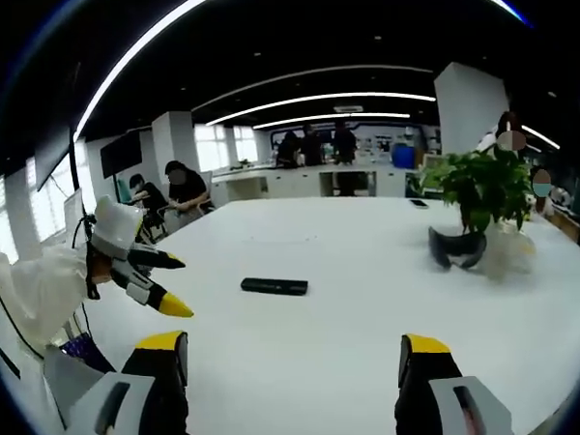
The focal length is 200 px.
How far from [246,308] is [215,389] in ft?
0.600

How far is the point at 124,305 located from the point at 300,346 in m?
0.472

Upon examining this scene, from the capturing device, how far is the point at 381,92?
11.177 ft

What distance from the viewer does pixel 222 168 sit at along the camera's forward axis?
462.3cm

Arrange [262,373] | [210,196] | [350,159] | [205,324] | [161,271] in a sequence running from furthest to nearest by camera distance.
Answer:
[350,159] > [210,196] > [161,271] > [205,324] > [262,373]

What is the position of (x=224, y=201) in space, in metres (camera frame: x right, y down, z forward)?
(-1.030, -0.265, 3.122)

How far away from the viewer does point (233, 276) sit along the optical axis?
0.483 metres

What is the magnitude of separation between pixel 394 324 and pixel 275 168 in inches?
123.87

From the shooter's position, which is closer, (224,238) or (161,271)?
(161,271)

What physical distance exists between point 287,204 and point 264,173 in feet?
6.375

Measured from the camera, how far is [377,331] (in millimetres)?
273

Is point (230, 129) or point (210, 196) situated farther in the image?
point (230, 129)

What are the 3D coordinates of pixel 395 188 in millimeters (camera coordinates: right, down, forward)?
(1350, -393, 2359)

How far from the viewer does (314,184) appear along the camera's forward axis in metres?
2.723

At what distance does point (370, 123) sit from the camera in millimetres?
4530

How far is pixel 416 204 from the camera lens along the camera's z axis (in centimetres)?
88.4

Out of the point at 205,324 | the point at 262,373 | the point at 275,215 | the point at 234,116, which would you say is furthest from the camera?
the point at 234,116

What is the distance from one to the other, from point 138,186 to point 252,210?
2.090 meters

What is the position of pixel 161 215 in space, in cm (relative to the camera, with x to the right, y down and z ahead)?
(-169.3, -7.2, 233.0)

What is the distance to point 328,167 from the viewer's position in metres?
2.957

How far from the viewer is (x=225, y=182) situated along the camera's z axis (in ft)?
10.015

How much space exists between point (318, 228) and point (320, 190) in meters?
2.094

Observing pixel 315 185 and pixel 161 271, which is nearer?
pixel 161 271
